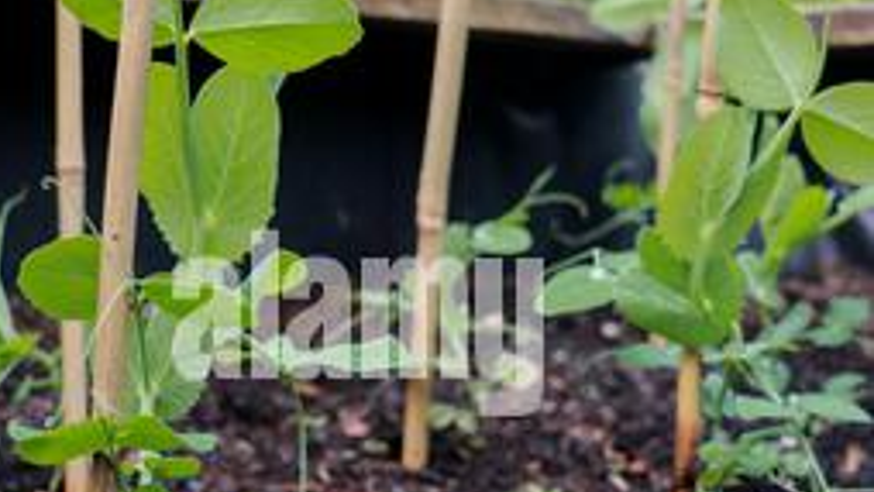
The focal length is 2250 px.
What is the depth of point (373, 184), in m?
1.042
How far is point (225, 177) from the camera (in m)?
0.563
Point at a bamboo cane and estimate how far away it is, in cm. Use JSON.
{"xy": [70, 142], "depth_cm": 70.2}
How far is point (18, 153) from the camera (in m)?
0.953
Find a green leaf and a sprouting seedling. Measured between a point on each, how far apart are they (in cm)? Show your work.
Green leaf: at (170, 163), depth ≈ 56.9 cm
Sprouting seedling: at (194, 290), depth ≈ 52.9 cm
Gap across the image ≈ 3.5 cm
Depth gap = 56.9 - 52.9 = 4.0 cm
Distance = √(gap across the image² + depth gap²) = √(3.5² + 4.0²) = 5.3 cm
